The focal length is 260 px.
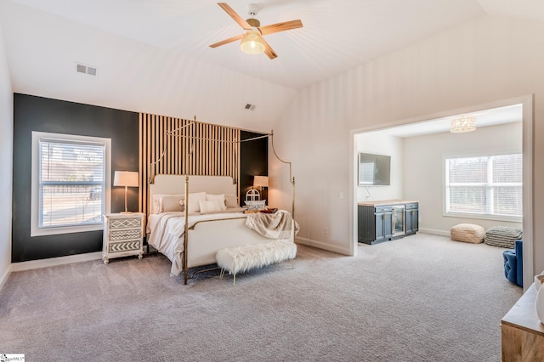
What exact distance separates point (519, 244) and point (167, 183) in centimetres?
569

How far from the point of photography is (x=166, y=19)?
3.31 meters

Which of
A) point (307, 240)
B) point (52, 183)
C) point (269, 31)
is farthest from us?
point (307, 240)

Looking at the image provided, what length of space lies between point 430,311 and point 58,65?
5.74m

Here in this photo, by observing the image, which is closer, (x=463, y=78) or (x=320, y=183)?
(x=463, y=78)

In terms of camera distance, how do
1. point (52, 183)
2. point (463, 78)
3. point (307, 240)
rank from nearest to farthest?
1. point (463, 78)
2. point (52, 183)
3. point (307, 240)

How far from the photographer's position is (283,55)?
4305mm

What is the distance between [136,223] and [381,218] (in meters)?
4.98

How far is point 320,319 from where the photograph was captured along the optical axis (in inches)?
99.7

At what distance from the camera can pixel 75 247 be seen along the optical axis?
14.7 ft

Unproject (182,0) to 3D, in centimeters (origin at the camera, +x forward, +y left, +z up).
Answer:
(296, 101, 204)

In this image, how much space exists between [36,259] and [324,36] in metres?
5.56

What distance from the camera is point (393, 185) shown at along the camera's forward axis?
24.7ft

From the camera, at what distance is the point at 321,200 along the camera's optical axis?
544 cm

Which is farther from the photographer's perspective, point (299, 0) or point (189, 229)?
point (189, 229)

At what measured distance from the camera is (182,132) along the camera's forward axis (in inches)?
221

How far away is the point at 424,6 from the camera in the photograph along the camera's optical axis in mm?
3076

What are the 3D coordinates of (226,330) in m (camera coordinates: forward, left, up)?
(2.37, 0.41, -1.34)

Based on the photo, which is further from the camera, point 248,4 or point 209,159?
point 209,159

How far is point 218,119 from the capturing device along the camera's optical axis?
19.6ft

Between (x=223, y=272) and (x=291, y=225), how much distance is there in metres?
1.38

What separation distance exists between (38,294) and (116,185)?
2003 millimetres

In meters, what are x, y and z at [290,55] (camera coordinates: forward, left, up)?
(4.31, -0.30, 2.06)
